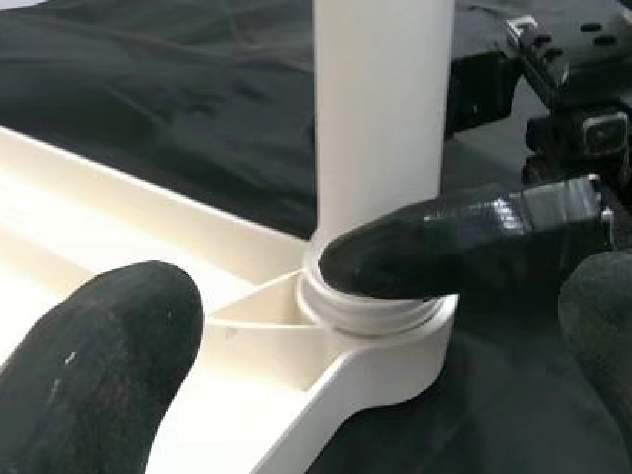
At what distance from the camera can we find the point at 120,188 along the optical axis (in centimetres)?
25.8

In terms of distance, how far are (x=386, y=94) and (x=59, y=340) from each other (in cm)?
10.0

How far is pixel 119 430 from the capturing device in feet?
0.236

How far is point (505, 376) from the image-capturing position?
0.638ft

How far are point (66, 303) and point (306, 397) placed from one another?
9.4cm

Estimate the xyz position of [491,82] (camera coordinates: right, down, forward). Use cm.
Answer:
(5.9, -5.2, 21.0)

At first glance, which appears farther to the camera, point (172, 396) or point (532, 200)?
point (532, 200)

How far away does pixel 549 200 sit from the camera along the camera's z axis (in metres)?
0.136

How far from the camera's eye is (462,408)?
187mm

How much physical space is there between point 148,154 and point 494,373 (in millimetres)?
209

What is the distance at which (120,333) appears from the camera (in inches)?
2.89

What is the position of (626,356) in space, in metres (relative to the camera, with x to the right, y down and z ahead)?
(0.042, 0.016, 0.082)

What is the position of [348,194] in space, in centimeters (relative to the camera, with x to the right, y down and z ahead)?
(0.8, -1.1, 16.1)

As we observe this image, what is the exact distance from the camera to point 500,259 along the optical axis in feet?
0.445

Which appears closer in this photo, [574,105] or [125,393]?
[125,393]

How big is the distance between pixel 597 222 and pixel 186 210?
5.94 inches

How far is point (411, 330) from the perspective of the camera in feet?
0.562

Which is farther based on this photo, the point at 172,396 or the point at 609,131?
the point at 609,131

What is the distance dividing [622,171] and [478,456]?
88mm

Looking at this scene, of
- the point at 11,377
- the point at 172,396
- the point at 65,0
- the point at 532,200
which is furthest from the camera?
the point at 65,0

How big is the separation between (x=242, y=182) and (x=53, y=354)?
0.731ft

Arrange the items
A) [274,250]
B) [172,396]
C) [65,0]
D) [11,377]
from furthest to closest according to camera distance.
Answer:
1. [65,0]
2. [274,250]
3. [172,396]
4. [11,377]

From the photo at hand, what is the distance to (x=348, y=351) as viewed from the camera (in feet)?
0.555
